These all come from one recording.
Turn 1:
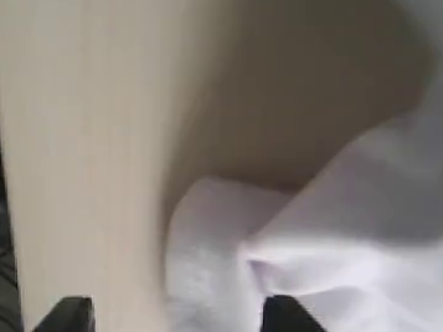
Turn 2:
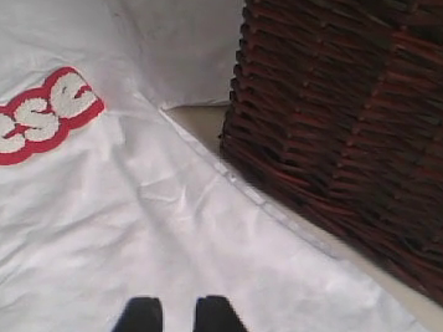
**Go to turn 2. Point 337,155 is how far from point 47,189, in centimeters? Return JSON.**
{"result_cm": 22.7}

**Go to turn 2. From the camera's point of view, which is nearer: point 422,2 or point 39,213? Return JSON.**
{"result": "point 422,2"}

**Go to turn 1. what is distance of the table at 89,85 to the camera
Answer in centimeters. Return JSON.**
{"result_cm": 19.8}

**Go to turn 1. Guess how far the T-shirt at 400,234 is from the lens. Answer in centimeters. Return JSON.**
{"result_cm": 20.9}

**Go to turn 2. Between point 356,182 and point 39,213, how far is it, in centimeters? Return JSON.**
{"result_cm": 24.2}

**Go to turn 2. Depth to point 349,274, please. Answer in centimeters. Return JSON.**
{"result_cm": 48.0}

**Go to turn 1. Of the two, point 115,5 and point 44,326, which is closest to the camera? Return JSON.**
{"result": "point 44,326"}

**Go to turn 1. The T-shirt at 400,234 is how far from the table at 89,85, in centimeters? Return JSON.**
{"result_cm": 11.4}

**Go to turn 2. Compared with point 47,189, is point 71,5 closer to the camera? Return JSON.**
{"result": false}

